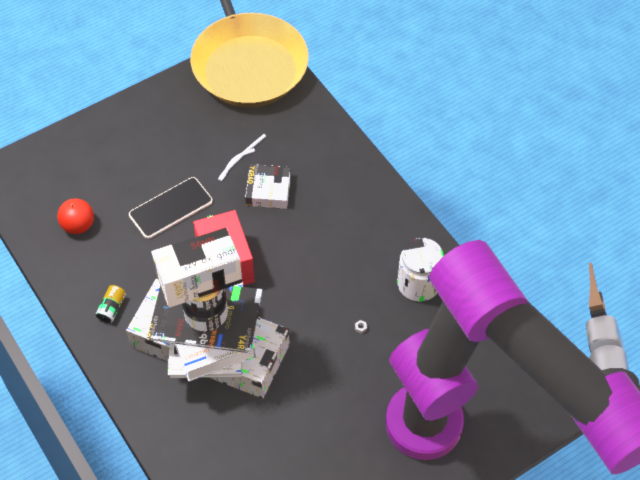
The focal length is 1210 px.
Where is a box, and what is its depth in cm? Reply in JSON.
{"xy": [268, 186], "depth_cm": 230.3}
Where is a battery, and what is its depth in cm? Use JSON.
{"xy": [110, 304], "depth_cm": 216.0}
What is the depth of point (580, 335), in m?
3.162
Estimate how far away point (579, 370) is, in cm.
169.1
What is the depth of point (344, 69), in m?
3.645
